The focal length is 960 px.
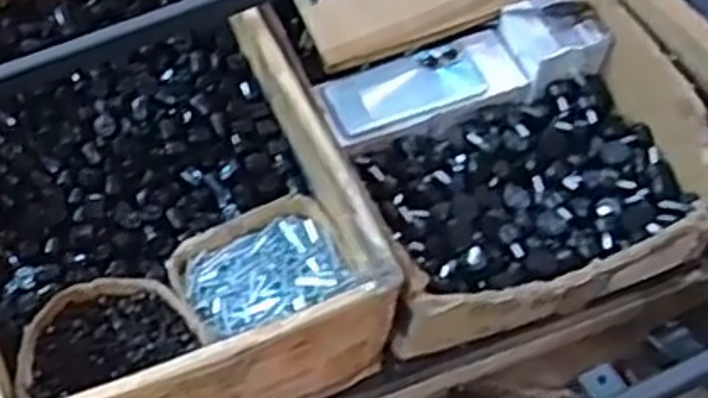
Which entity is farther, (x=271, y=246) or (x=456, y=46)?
(x=456, y=46)

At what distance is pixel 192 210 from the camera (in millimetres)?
943

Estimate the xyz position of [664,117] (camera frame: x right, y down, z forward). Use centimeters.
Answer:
(29.8, -7.9, 97.4)

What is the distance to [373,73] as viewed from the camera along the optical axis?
1036mm

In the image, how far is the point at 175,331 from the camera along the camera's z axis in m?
0.853

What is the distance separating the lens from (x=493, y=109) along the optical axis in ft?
3.344

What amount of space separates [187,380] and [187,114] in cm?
32.7

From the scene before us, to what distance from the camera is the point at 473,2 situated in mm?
1058

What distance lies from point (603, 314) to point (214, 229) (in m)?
0.388

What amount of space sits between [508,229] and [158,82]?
38.5 cm

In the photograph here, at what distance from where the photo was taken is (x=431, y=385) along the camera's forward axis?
3.113 feet

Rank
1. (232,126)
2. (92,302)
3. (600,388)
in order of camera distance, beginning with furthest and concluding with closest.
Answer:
(232,126)
(92,302)
(600,388)

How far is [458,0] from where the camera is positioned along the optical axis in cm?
105.6

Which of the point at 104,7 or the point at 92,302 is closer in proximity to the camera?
the point at 92,302

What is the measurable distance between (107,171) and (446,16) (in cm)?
40.1

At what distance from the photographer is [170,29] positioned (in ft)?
3.271

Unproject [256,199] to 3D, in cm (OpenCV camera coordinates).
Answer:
(-9.6, 0.0, 93.8)

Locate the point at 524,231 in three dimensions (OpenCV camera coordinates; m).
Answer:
(0.159, 0.030, 0.938)

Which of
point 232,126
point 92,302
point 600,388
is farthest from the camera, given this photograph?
point 232,126

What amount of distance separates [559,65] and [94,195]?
1.646 ft

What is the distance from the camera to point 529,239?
93.9cm

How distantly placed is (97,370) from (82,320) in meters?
0.049
